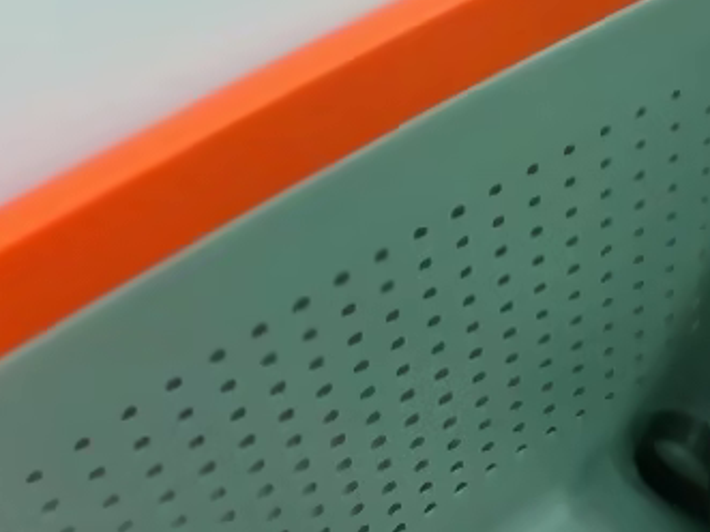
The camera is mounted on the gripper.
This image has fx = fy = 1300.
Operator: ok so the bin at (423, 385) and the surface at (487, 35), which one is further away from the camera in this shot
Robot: the bin at (423, 385)
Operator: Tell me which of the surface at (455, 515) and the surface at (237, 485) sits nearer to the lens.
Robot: the surface at (237, 485)
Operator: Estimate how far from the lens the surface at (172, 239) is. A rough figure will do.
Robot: 237 mm
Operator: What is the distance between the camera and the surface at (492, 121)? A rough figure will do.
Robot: 267 mm
